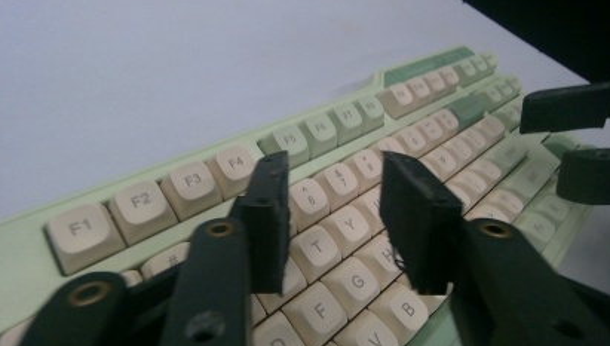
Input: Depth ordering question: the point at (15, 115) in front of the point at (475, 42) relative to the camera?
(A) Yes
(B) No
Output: (A) Yes
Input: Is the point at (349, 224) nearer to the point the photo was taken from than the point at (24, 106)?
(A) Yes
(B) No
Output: (A) Yes
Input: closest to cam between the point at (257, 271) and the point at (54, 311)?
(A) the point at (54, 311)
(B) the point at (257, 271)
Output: (A) the point at (54, 311)
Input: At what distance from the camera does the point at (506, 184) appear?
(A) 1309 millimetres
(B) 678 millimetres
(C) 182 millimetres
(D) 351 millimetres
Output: (C) 182 millimetres
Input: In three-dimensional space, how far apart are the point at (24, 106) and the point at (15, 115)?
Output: 7 millimetres
